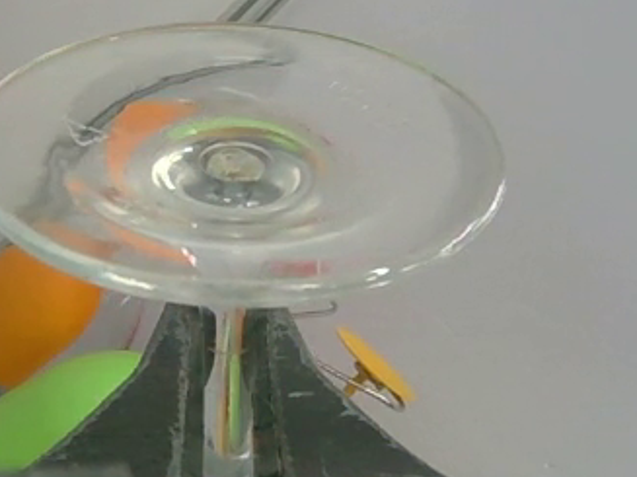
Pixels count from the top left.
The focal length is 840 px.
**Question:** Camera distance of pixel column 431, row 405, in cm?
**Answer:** 78.0 cm.

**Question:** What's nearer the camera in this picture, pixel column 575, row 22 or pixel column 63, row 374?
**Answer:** Pixel column 63, row 374.

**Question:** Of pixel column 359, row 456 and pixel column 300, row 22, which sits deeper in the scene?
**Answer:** Pixel column 300, row 22.

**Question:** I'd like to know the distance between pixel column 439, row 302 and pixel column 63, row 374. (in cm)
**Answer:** 41.4 cm.

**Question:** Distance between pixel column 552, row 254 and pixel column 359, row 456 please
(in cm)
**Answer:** 71.2 cm.

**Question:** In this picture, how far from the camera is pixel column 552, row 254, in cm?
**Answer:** 76.5 cm.

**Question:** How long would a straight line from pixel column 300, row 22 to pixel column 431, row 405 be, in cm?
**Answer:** 41.7 cm.

